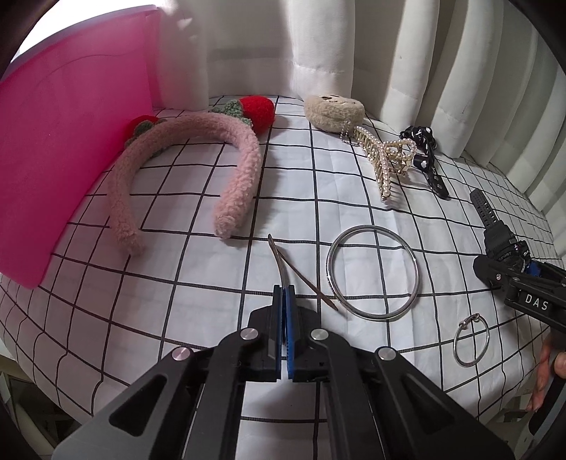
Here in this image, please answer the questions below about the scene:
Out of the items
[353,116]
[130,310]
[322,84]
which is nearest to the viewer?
[130,310]

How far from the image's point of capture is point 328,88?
0.230 m

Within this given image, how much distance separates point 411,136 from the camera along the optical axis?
0.233m

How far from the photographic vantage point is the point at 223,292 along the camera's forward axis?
13.0 centimetres

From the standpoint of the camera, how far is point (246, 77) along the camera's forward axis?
0.275m

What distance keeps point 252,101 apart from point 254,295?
200 millimetres

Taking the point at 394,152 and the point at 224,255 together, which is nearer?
the point at 224,255

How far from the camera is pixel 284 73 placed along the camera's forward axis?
0.867ft

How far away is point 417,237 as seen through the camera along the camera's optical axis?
16.3cm

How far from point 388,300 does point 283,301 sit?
7.6cm

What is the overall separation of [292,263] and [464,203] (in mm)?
233

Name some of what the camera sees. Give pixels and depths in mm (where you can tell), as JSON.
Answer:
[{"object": "thin brown V-shaped hair clip", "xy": [279, 262], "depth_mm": 143}, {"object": "small silver ring", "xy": [472, 342]}, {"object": "watch", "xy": [502, 244]}, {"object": "beige plush clip", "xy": [334, 111], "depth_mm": 202}, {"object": "pink bin", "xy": [53, 142]}, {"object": "pink fluffy headband", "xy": [247, 162], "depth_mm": 159}]

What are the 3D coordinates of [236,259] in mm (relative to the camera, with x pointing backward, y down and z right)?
(-143, 13, -31)

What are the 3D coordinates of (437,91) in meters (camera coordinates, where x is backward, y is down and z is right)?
(-0.191, -0.208, 0.215)

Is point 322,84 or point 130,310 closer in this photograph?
point 130,310

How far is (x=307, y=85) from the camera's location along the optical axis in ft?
0.788

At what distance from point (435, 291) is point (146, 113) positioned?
404mm

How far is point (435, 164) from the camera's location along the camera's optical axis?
23.3 cm
